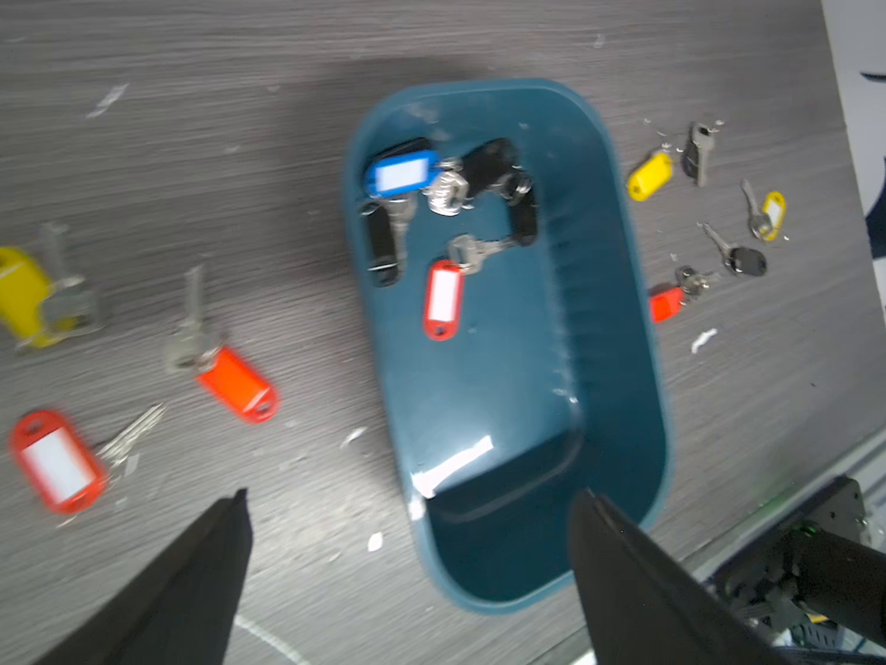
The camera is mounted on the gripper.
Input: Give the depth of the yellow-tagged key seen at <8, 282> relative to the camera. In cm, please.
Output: 18.5 centimetres
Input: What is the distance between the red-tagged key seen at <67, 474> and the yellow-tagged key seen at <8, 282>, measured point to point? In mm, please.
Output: 89 millimetres
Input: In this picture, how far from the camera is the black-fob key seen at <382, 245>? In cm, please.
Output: 23.4 centimetres
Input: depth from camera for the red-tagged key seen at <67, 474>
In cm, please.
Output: 18.7 centimetres
